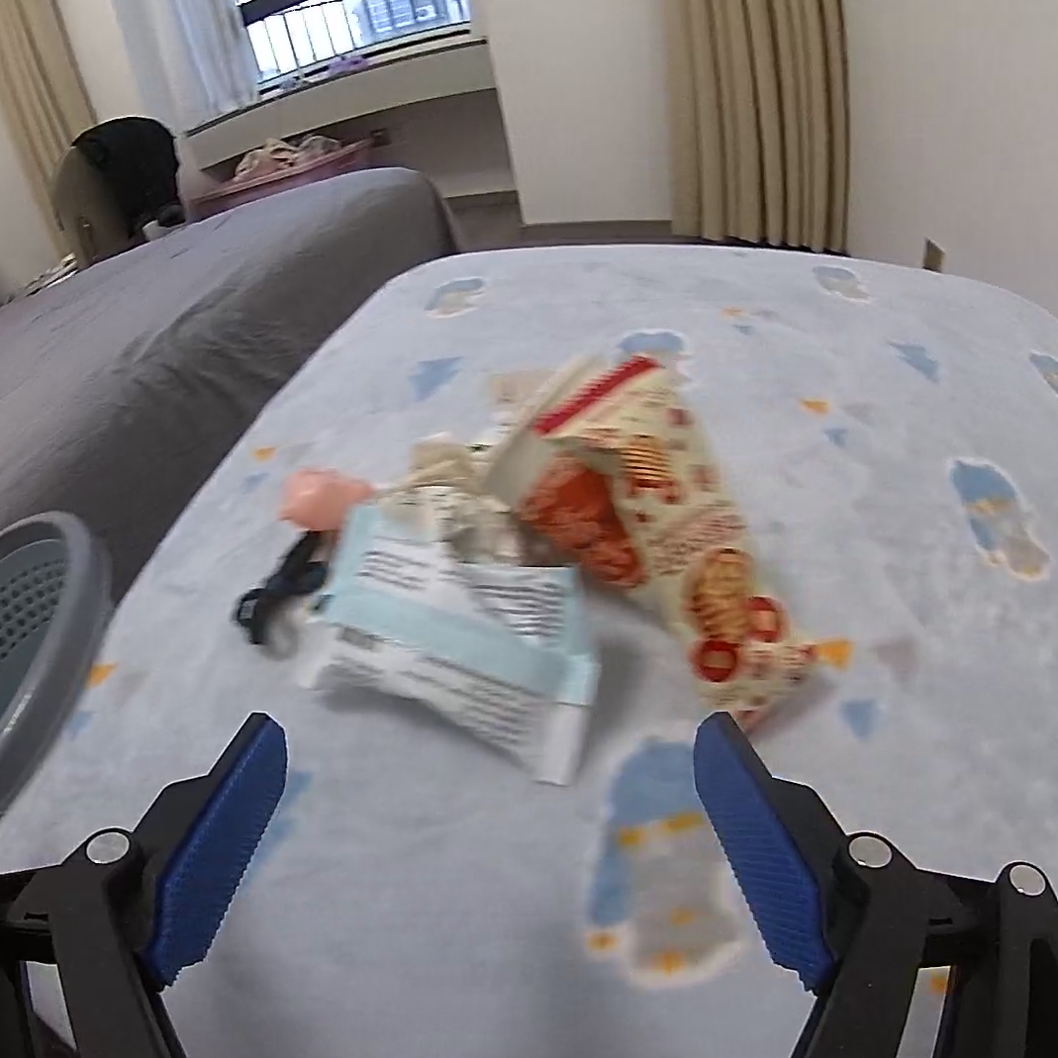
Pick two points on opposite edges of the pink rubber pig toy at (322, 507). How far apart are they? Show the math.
Physical span ~ 2.9 cm
Opposite edges: (315, 530), (335, 471)
Apparent span = sqrt((335 - 315)**2 + (530 - 471)**2) = 62 px
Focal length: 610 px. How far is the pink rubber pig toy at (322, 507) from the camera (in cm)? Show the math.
Distance from the camera = focal length * physical span / apparent span = 610 * 2.9 / 62 = 28.5 cm
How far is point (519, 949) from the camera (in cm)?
16.0
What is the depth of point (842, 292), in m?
0.407
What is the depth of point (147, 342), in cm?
56.7
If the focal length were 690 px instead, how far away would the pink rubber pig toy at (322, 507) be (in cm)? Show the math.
Distance from the camera = focal length * physical span / apparent span = 690 * 2.9 / 62 = 32.3 cm
